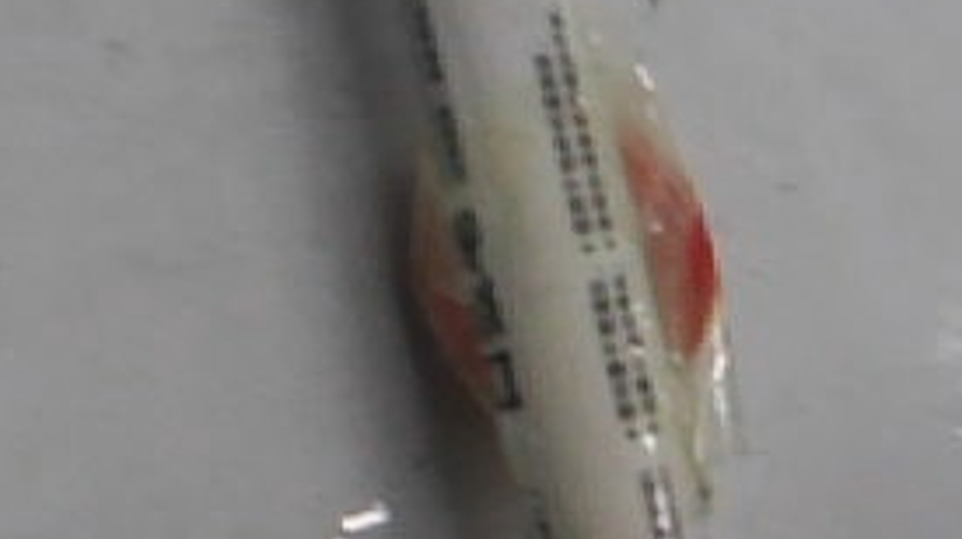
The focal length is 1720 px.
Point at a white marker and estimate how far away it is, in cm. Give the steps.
Position in the image: (547, 218)
Edges: (472, 287), (642, 246)
Apparent size = √((642 − 472)² + (287 − 246)²) = 175 px
True size ≈ 1.6 cm
Depth = focal length × true size ÷ apparent size = 1720 × 1.6 ÷ 175 = 15.7 cm
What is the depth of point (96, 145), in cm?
16.0
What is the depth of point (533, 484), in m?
0.152
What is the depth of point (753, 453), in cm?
18.6
